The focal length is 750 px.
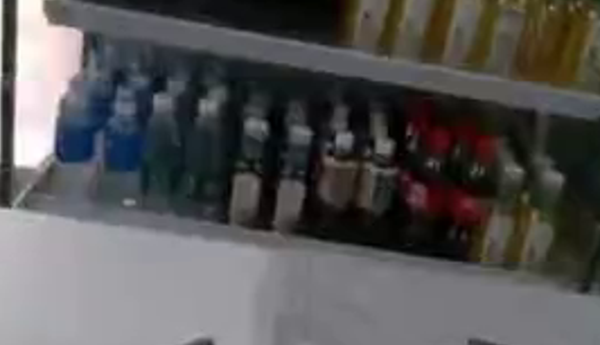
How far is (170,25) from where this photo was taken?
3.671ft

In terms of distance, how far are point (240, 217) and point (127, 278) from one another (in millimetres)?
863

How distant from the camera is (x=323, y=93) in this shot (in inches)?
55.35

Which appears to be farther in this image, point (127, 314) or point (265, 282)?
point (265, 282)

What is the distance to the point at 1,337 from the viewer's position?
1.086ft

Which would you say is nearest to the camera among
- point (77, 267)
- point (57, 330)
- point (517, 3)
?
point (57, 330)

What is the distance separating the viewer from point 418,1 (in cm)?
114.1

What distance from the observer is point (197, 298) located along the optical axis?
0.38 m

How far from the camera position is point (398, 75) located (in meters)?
1.15

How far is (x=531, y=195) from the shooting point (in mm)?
1273

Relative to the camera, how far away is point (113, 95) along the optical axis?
1.25 metres

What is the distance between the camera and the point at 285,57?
1143 mm

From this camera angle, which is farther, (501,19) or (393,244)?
(393,244)

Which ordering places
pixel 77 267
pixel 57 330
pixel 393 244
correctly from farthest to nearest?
1. pixel 393 244
2. pixel 77 267
3. pixel 57 330

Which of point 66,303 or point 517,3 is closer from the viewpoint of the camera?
point 66,303

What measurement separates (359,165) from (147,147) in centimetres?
34.8

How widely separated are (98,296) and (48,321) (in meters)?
0.03

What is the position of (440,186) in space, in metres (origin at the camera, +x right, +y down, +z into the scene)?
(0.235, 0.023, 1.242)

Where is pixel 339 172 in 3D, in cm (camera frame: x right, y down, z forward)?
(6.5, 0.0, 122.4)

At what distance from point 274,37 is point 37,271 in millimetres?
795

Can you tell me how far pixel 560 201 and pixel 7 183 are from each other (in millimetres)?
916

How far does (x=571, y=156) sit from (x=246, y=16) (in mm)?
619

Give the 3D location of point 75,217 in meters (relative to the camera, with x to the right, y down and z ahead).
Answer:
(-0.362, 0.073, 1.203)
